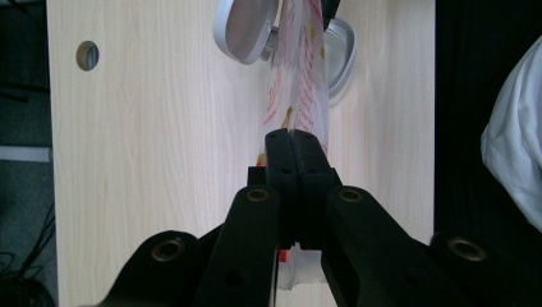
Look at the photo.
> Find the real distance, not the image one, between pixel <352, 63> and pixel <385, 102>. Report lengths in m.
About 0.110 meters.
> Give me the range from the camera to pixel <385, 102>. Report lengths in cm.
About 34.0 centimeters.
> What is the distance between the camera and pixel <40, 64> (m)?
About 1.300 meters.
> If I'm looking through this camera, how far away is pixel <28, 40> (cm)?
About 130.8 centimeters.
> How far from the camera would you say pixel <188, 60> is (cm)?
About 40.7 centimeters.
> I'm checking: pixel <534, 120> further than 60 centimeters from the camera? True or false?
False.
